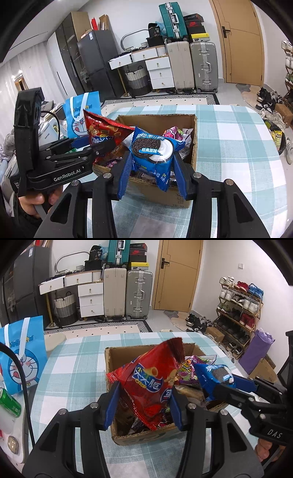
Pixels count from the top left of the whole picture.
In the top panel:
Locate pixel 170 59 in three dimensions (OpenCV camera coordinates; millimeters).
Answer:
(319, -1131, 1642)

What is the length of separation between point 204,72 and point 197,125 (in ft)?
5.983

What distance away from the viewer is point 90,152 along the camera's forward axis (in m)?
0.128

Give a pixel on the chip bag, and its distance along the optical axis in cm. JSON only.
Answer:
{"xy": [104, 132], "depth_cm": 17.7}

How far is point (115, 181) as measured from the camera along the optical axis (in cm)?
7.4

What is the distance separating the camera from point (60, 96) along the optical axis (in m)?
2.753

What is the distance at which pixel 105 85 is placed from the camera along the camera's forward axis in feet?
7.836

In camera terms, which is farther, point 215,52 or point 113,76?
point 113,76

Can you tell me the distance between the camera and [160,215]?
186 mm

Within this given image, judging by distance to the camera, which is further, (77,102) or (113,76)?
(113,76)

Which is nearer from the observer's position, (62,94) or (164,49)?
(164,49)

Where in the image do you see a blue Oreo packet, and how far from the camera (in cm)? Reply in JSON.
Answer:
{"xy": [154, 152], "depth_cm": 12.0}

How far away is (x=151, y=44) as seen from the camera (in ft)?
5.410

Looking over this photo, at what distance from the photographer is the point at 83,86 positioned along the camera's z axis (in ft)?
8.837

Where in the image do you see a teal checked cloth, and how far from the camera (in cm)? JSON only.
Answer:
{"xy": [228, 139], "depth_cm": 29.6}

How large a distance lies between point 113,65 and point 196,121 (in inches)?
95.83

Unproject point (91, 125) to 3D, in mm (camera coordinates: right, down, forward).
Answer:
(-103, -2, 173)

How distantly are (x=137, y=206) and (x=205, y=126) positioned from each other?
0.330 metres

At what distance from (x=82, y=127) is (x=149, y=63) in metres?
1.720

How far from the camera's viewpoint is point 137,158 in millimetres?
120
